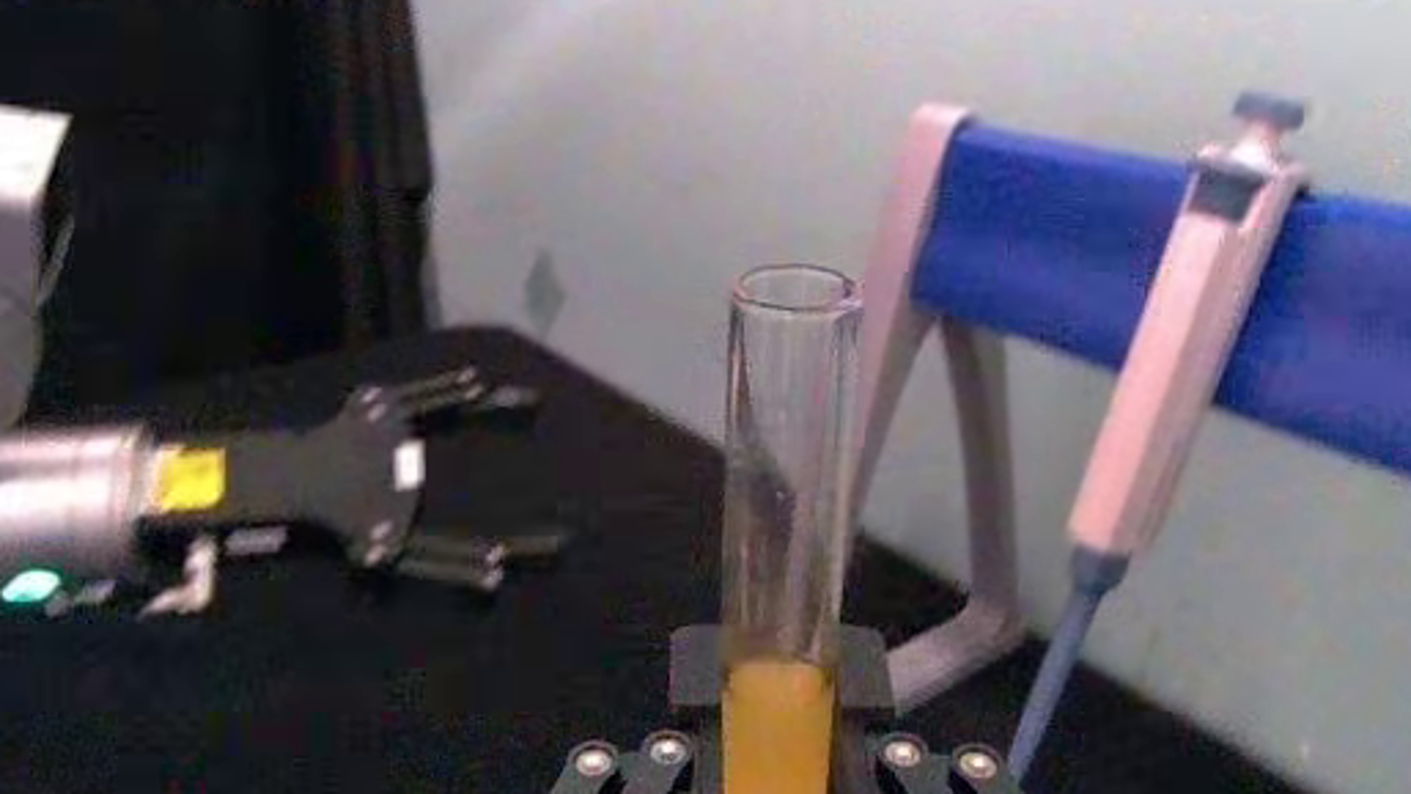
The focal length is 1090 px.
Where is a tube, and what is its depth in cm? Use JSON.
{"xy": [797, 314], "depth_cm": 12.3}
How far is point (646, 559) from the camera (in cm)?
60.4
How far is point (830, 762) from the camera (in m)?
0.141
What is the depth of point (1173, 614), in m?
0.492
